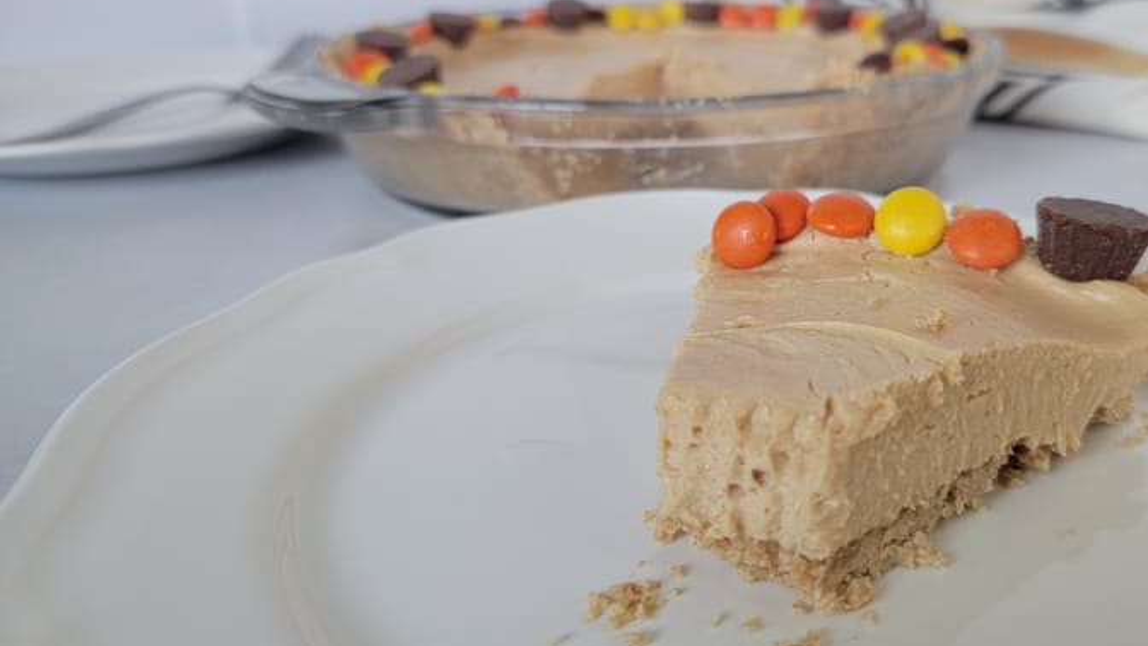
Which one is deeper in the image, point (91, 592) or the glass pie dish?
1. the glass pie dish
2. point (91, 592)
1. the glass pie dish
Give the depth of point (484, 390) relative to the camera.
1. 11.2 inches
2. 42.7 inches
3. 17.5 inches
4. 27.3 inches
3. 17.5 inches
For my depth test, please say which of point (1070, 57) and point (35, 590) is the farther object.
1. point (1070, 57)
2. point (35, 590)
1. point (1070, 57)
how far point (35, 590) from the glass pie dish at (634, 135)
1. 10.4 inches
2. 5.1 inches
3. 2.5 inches
4. 1.3 inches
1. 10.4 inches
